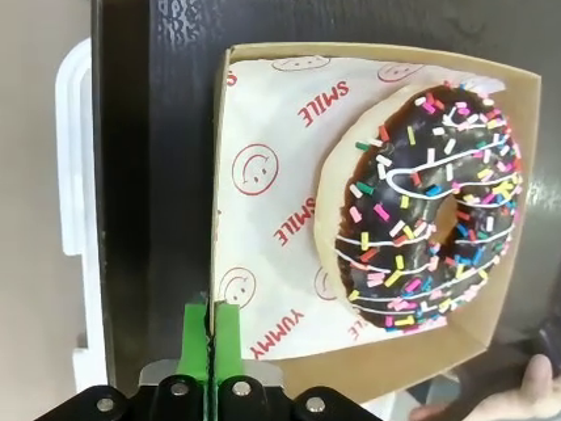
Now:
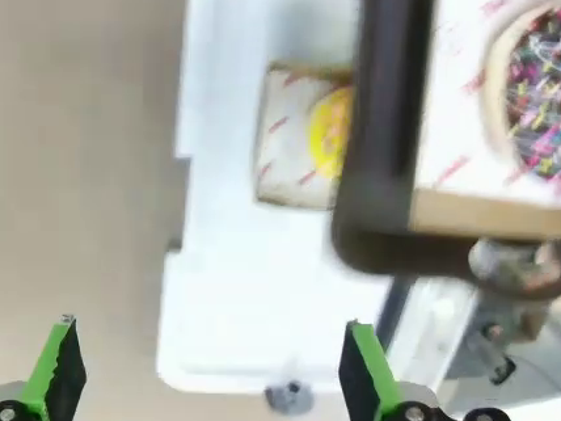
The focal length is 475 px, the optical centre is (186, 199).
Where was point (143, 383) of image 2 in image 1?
out of view
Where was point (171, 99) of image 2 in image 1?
[58, 194]
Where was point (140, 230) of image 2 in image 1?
[51, 326]
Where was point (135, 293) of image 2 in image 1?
[58, 386]
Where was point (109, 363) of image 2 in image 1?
out of view
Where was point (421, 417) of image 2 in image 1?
on the gripper
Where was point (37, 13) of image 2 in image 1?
out of view
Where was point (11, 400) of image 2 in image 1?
on the gripper
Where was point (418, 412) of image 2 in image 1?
on the gripper
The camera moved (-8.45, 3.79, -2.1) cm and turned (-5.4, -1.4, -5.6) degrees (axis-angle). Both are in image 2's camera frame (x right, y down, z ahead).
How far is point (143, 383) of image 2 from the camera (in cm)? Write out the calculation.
In image 1: out of view, so can't triangulate
Estimated depth ≈ 55.4 cm
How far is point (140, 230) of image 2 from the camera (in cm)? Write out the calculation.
In image 1: (51, 326)
Lens distortion: too large to triangulate
Estimated depth ≈ 47.2 cm
